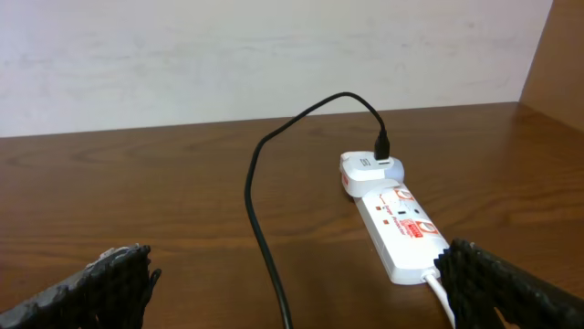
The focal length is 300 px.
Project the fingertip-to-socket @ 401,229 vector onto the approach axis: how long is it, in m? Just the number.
0.172
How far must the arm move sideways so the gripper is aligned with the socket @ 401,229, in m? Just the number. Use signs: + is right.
0.112
